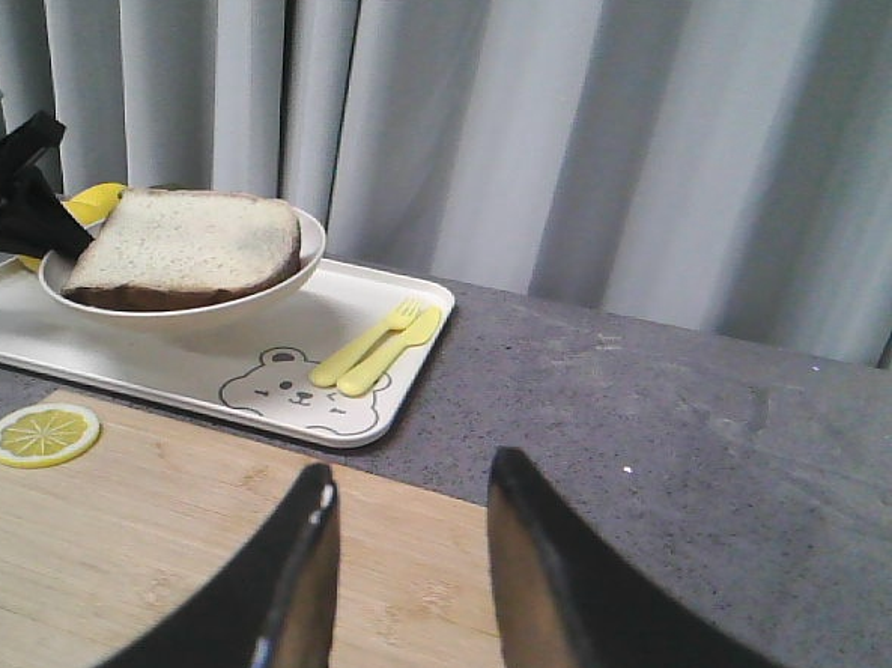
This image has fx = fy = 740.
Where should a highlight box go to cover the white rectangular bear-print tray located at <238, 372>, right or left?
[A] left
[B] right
[A]
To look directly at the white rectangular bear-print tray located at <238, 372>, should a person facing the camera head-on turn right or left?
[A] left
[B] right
[B]
